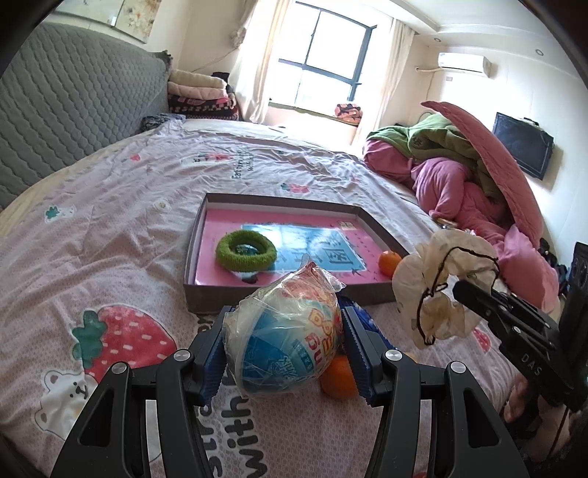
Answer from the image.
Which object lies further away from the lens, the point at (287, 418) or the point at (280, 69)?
the point at (280, 69)

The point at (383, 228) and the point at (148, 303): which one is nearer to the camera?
the point at (148, 303)

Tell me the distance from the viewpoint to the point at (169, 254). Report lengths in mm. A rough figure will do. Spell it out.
two hundred fifty-eight millimetres

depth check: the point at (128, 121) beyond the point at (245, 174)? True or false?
true

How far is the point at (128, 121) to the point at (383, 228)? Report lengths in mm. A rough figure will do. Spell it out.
one thousand two hundred thirty-three millimetres

